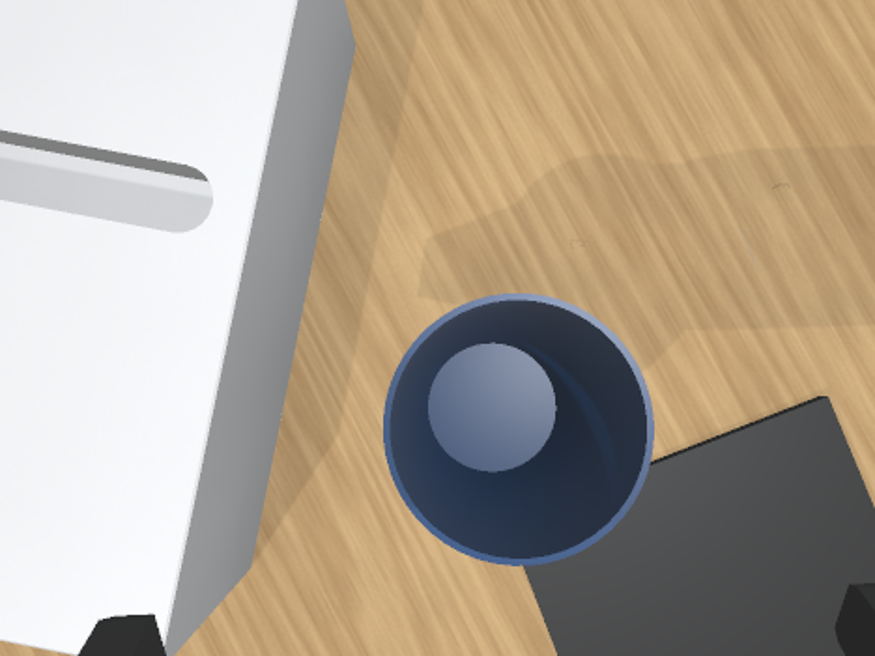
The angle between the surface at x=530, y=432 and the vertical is 90°.
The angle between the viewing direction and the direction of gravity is 3°.
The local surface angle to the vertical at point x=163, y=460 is 90°.
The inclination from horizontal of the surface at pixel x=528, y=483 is 81°.
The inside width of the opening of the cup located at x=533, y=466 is 5.0 centimetres.
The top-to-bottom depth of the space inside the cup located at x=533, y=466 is 6.4 centimetres.
